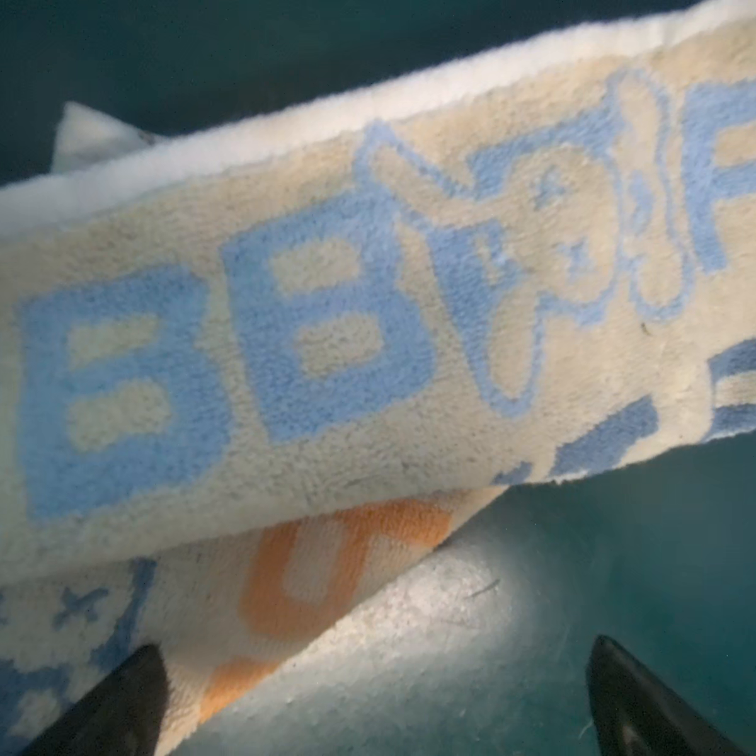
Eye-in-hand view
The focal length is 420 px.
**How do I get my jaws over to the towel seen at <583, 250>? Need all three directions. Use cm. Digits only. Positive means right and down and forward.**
[5.5, -7.0, 4.9]

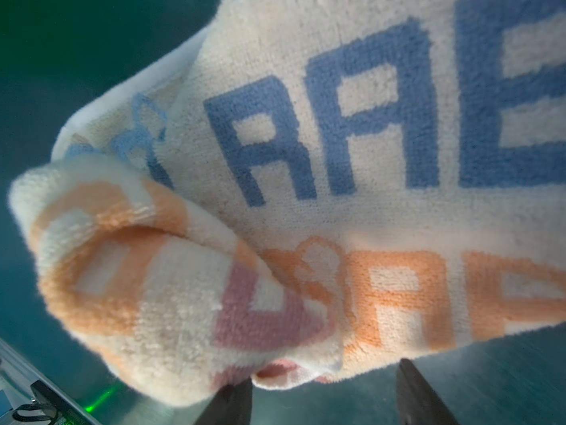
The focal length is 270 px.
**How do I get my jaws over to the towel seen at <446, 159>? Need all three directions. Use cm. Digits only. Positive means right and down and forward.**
[3.7, -6.9, 1.3]

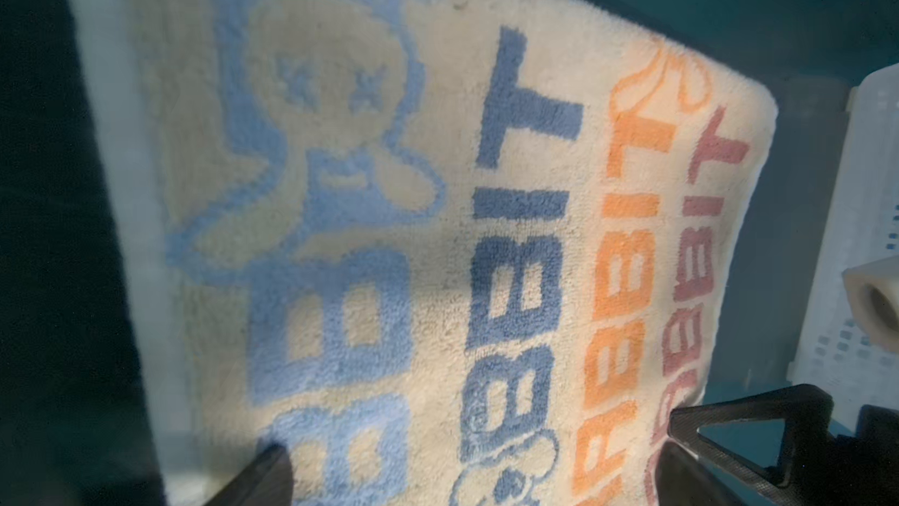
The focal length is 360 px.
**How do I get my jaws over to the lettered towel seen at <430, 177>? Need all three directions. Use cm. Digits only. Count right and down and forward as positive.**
[-1.1, -5.4, 3.5]

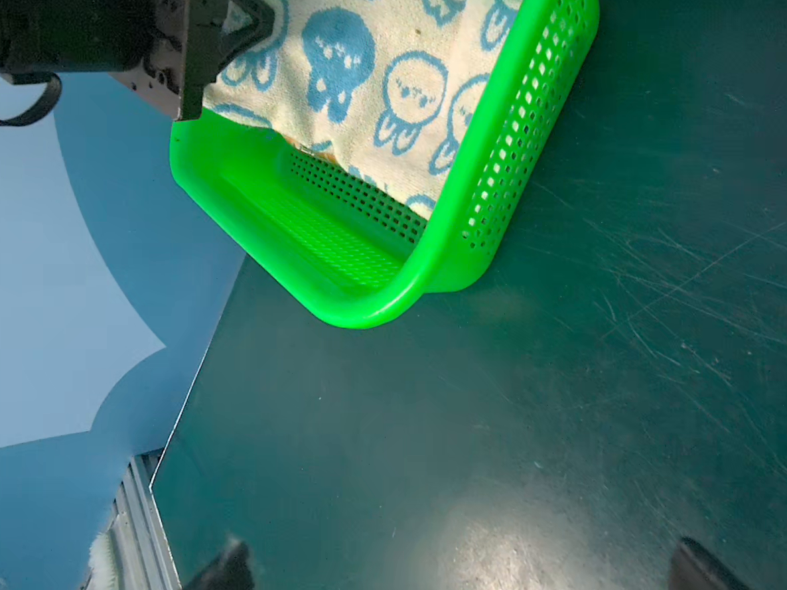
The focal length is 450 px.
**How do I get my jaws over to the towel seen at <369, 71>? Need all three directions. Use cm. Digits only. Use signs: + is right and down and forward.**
[-4.9, -9.0, 26.7]

